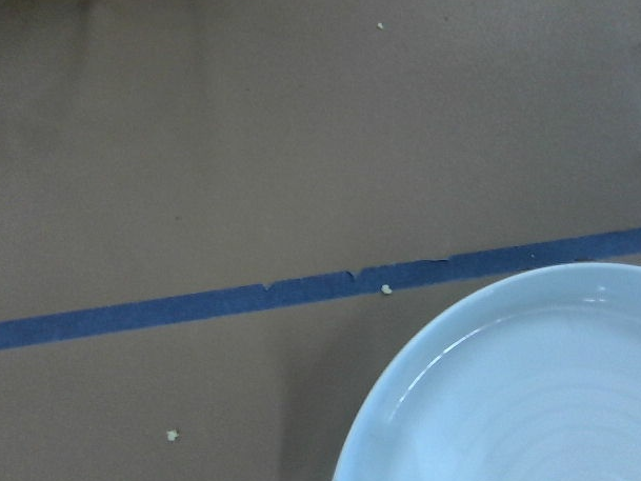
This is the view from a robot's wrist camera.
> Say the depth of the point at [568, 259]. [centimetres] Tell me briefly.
Approximately 19 cm.
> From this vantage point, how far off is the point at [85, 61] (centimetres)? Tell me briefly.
Maybe 19 cm.
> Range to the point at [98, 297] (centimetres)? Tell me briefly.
I'd estimate 18 cm.
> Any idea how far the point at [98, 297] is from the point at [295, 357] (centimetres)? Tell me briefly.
7 cm
